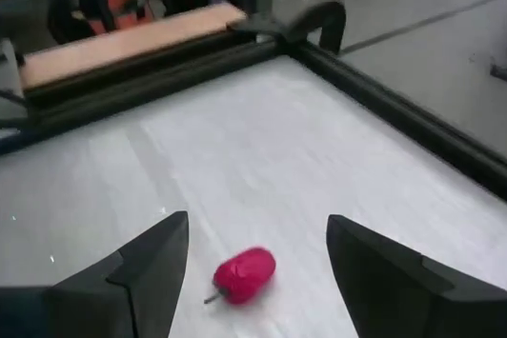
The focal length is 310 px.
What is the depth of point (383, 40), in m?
2.028
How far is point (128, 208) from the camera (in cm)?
23.1
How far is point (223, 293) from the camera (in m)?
0.178
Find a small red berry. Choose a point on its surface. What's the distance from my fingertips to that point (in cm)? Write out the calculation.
Where the fingertips would meet: pixel (263, 224), depth ≈ 10.9 cm
Small red berry: pixel (245, 275), depth ≈ 17.5 cm
Forward = object depth - fingertip depth = 17.5 - 10.9 = 6.6 cm
Right of the fingertips ≈ -0.4 cm
Down from the fingertips ≈ 4.1 cm
Distance = sqrt(forward^2 + right^2 + down^2) = sqrt(6.6^2 + (-0.4)^2 + 4.1^2) = 7.8 cm
